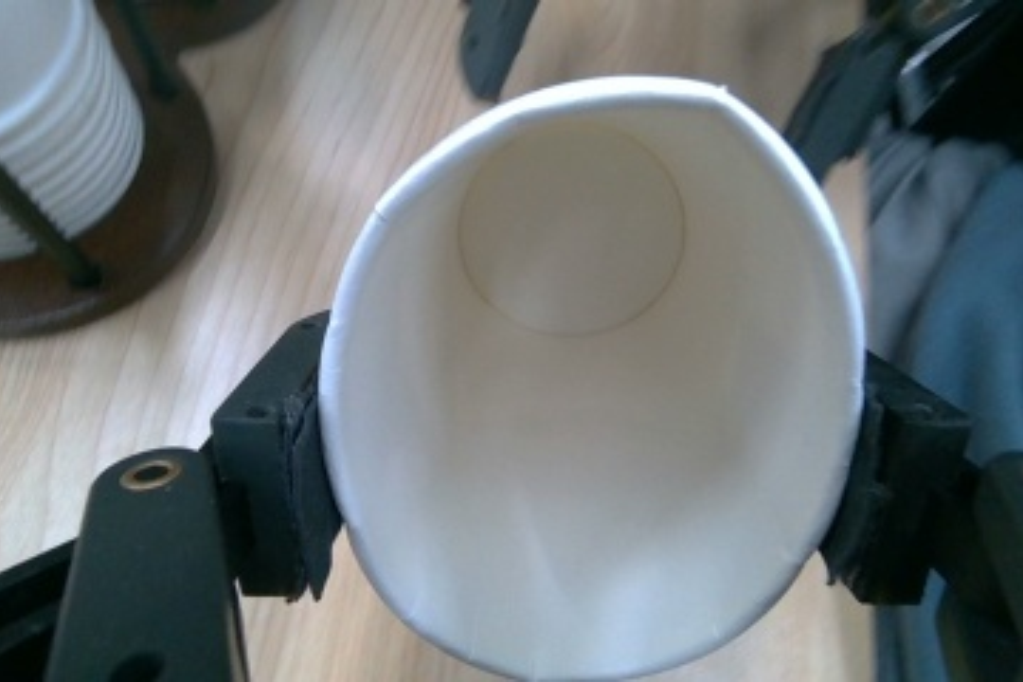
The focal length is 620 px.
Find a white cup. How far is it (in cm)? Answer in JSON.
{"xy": [589, 365], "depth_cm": 12.3}
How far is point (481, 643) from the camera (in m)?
0.081
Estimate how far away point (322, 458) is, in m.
0.078
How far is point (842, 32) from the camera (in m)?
0.281
